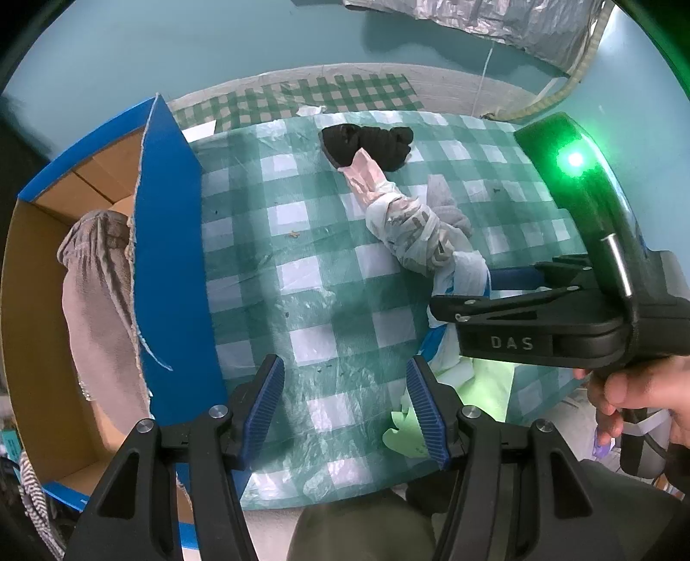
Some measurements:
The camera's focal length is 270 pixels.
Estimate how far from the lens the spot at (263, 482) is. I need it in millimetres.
about 184 mm
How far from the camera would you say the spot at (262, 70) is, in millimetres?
about 584 mm
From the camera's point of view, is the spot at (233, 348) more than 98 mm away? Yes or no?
yes
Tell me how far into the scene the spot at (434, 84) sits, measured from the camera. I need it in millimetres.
about 738 mm
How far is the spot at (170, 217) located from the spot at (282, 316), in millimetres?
about 118 mm
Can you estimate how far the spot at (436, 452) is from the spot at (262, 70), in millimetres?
about 943 mm
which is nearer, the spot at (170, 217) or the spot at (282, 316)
the spot at (170, 217)
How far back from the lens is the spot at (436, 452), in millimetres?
about 69 mm
